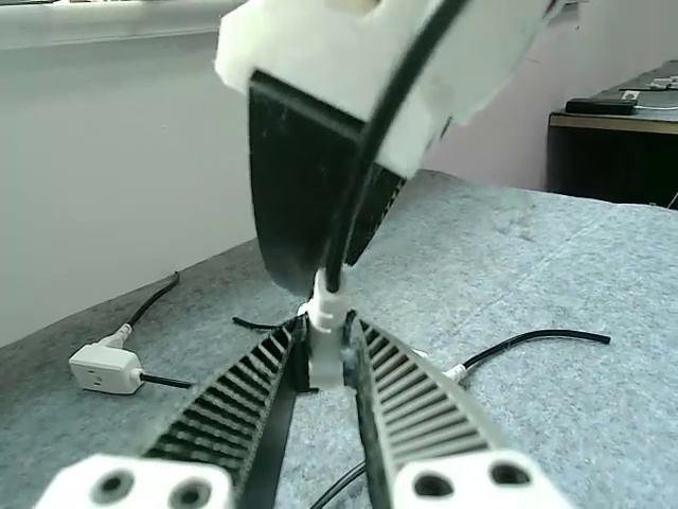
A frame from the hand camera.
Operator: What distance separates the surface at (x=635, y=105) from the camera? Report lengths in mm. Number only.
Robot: 1092
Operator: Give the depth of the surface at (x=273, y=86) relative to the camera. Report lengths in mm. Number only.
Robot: 78
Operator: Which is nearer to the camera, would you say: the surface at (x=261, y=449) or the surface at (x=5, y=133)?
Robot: surface at (x=261, y=449)
